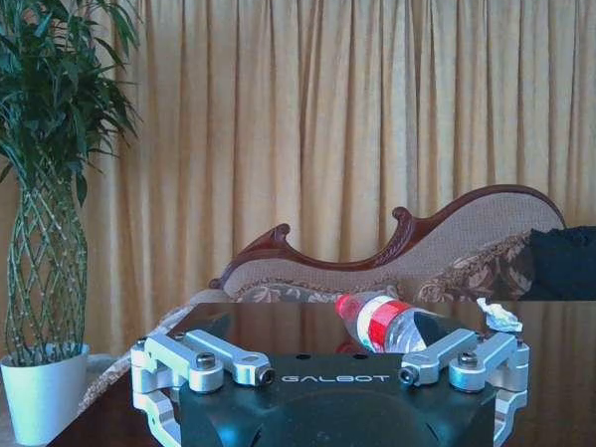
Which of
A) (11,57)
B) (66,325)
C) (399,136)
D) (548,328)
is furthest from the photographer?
(399,136)

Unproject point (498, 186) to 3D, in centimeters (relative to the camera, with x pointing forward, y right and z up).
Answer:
(184.0, 96.1, 17.6)

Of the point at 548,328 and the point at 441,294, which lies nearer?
the point at 548,328

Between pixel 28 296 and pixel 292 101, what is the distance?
161.8 cm

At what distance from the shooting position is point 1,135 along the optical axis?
155.2cm

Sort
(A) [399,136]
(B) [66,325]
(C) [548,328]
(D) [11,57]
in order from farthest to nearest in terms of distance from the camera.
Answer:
(A) [399,136] → (B) [66,325] → (D) [11,57] → (C) [548,328]

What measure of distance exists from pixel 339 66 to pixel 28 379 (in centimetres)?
216.1

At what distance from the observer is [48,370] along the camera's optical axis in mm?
1554

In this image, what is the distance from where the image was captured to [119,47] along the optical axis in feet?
7.397

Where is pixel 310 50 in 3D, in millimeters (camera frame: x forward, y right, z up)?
(2291, 79, 1013)

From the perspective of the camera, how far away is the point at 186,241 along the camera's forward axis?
231.8cm

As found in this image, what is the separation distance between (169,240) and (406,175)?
1.438 m

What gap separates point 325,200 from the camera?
2.326m

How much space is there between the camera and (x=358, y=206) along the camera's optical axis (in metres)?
2.324

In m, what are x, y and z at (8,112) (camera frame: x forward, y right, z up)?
(1.507, -1.108, 0.423)

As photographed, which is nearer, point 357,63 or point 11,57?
point 11,57

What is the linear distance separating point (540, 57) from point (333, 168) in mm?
1414

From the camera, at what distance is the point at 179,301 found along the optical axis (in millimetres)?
2301

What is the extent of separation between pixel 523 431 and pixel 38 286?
6.210ft

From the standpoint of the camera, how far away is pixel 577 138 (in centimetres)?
235.2

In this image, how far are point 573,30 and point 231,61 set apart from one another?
205.4 cm

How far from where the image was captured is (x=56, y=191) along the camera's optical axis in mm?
1646

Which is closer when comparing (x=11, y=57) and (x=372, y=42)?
(x=11, y=57)
